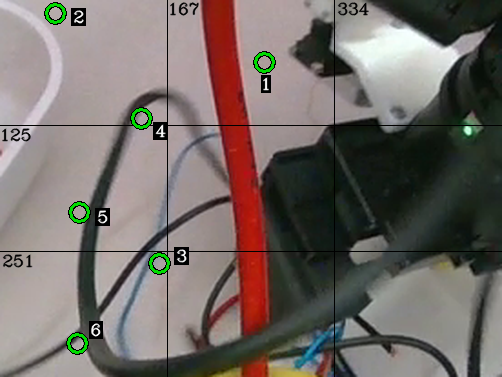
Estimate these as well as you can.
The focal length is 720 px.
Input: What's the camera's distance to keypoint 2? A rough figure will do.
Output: 43 centimetres
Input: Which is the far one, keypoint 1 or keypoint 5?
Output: Keypoint 1
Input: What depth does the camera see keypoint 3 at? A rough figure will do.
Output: 35 centimetres
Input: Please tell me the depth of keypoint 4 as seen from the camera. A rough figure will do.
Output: 40 centimetres
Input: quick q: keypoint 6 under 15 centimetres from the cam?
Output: No
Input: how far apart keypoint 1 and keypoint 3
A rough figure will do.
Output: 15 centimetres
